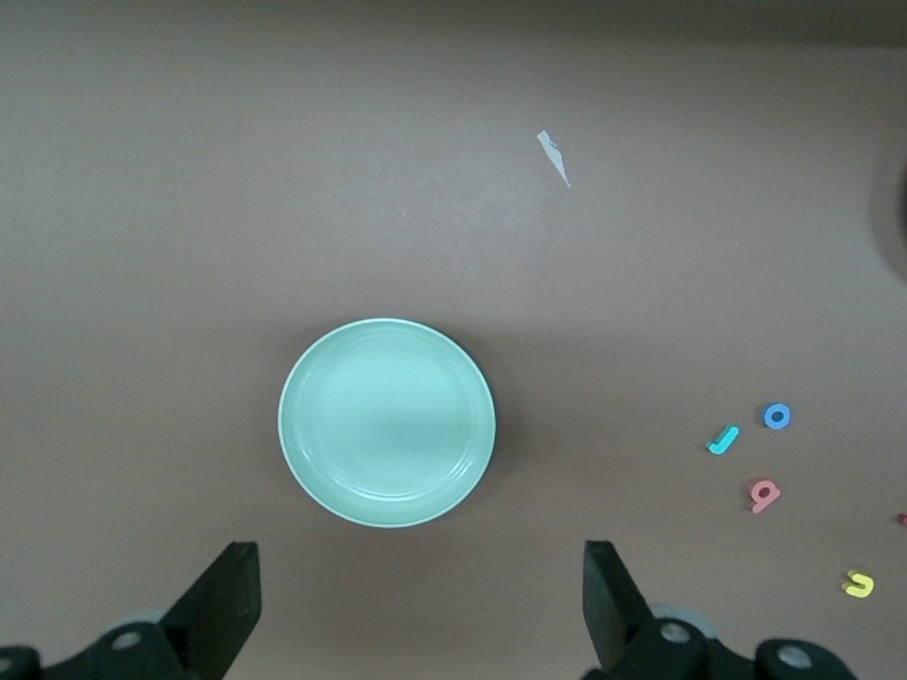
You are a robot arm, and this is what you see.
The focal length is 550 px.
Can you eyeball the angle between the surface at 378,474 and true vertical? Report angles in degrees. Approx. 89 deg.
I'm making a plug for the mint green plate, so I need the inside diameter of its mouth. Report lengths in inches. Approx. 7 in.
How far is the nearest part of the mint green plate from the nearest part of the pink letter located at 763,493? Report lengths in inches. Approx. 10 in.
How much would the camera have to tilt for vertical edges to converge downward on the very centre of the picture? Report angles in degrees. Approx. 8 deg.
